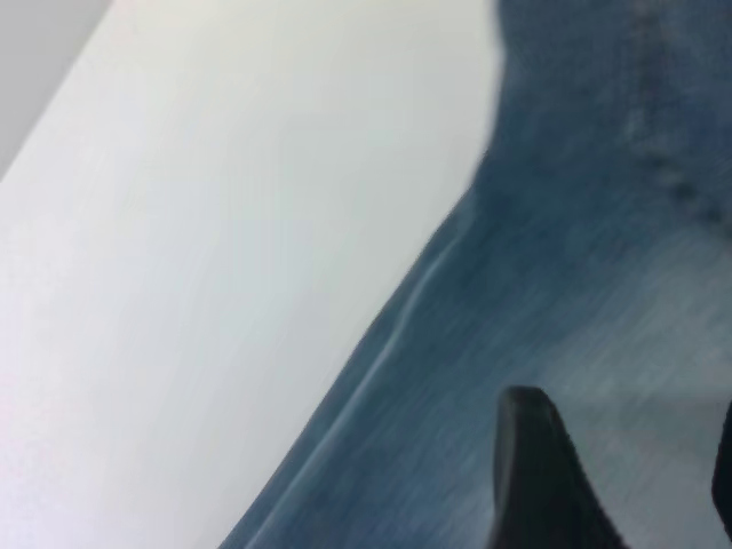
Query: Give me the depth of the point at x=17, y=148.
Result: 28.2 cm
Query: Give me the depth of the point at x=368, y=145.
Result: 23.7 cm
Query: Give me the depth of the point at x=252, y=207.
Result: 24.2 cm
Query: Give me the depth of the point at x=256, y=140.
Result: 24.9 cm
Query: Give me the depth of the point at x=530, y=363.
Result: 19.5 cm
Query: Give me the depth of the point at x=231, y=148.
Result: 25.1 cm
